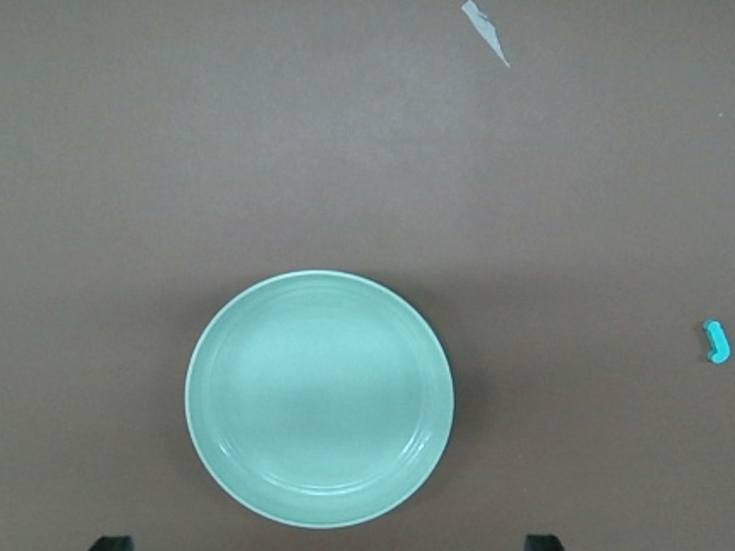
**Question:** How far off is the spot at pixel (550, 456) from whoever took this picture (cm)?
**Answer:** 51.3cm.

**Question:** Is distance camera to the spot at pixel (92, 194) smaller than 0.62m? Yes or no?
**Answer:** Yes.

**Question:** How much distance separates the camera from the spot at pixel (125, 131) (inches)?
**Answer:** 19.1in.

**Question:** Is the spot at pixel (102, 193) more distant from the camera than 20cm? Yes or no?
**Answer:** Yes.

